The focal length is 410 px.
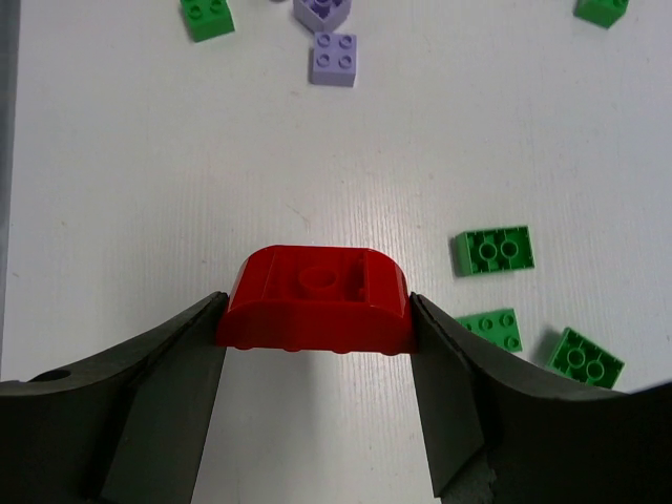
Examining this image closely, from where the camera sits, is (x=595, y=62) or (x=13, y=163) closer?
(x=13, y=163)

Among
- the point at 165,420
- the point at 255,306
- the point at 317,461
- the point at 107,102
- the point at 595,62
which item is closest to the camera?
the point at 165,420

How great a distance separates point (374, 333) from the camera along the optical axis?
4.88 inches

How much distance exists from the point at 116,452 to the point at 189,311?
0.06 m

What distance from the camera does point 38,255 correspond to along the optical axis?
28.4 cm

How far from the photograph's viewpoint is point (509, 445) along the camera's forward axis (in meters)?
0.06

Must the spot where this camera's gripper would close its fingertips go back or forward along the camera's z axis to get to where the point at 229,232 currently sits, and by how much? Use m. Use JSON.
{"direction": "forward", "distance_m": 0.147}

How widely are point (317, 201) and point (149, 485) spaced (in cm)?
23.9

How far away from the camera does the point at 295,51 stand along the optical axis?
0.32 m

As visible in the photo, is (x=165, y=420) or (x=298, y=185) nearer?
(x=165, y=420)

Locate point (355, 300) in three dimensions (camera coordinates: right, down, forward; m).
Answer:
(0.006, 0.013, 0.123)

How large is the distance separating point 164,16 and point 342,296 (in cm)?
30.6

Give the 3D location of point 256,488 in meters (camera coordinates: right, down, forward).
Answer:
(-0.054, 0.156, 0.276)

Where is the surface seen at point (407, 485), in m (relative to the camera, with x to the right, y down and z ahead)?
(0.050, 0.158, 0.284)

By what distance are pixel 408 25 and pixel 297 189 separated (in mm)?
165

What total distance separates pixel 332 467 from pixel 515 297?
180mm

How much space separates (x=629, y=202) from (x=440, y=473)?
319 millimetres

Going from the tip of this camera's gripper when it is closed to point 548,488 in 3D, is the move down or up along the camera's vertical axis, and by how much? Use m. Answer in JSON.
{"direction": "down", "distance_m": 0.017}

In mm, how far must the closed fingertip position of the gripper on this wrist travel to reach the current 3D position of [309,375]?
154

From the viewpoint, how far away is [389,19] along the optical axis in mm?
329

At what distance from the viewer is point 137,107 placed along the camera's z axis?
0.995ft

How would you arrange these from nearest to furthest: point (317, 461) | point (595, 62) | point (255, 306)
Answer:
point (255, 306) < point (317, 461) < point (595, 62)

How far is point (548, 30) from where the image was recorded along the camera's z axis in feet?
1.11

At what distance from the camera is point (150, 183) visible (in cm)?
29.7

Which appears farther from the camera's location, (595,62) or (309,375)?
(595,62)

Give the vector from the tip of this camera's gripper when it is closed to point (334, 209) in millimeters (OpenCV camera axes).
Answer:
(5, -53, 156)

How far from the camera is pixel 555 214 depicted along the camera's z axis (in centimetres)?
31.9
